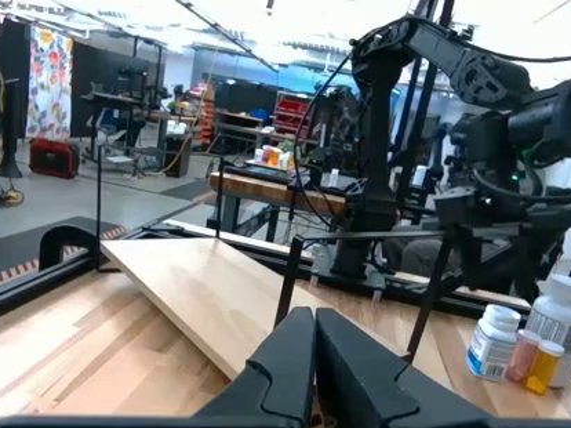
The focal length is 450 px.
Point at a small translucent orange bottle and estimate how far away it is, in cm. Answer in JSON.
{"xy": [551, 351], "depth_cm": 51.7}
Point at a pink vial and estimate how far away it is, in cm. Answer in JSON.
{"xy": [527, 337], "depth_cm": 54.1}
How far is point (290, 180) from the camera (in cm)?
185.9
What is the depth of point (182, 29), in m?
5.035
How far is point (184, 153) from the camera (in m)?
5.372
